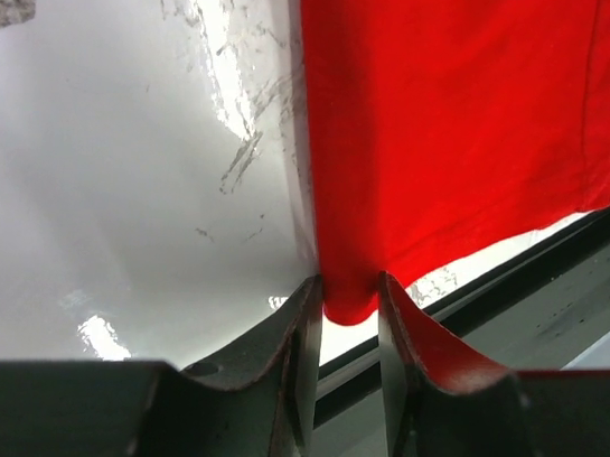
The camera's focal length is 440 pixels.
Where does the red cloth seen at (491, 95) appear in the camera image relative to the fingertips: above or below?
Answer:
The red cloth seen at (491, 95) appears above the fingertips in the camera image.
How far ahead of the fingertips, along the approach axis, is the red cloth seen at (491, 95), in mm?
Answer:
Looks like 50 millimeters.
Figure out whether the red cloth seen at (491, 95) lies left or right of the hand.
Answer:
Right, as far as I can tell.
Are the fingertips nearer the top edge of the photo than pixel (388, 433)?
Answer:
Yes.
